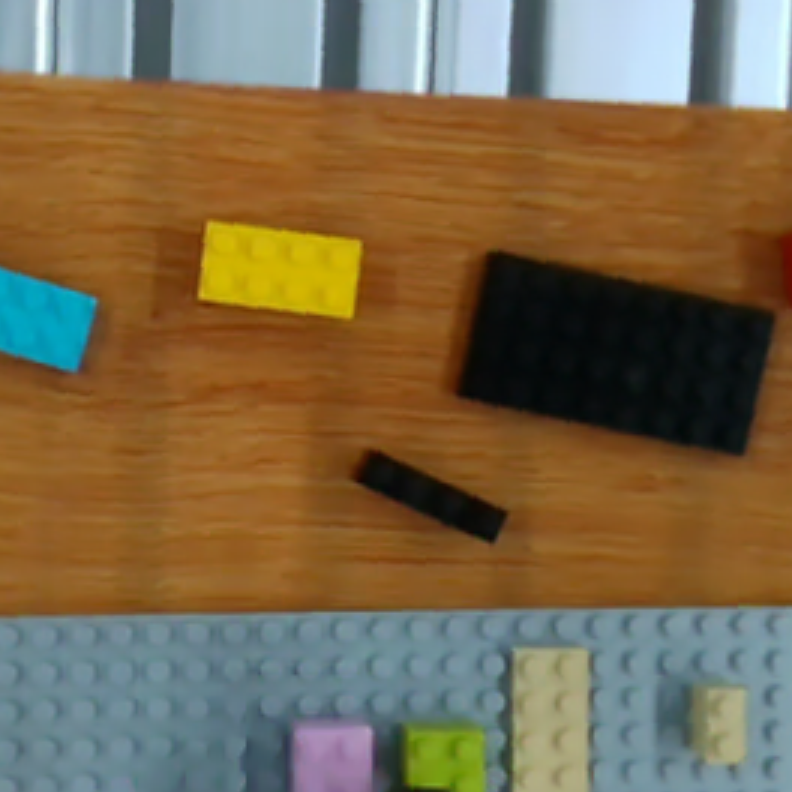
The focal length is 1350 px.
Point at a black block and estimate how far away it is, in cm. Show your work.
Pixel: (622, 355)
Edge pixels: (475, 323), (760, 386)
Size in pixels = √((760 − 475)² + (386 − 323)²) = 292 px
True size ≈ 6.3 cm
Depth = focal length × true size ÷ size in pixels = 1350 × 6.3 ÷ 292 = 29.1 cm
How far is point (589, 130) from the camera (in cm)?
29.0
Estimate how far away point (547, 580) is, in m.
0.295
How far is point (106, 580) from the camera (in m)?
0.287
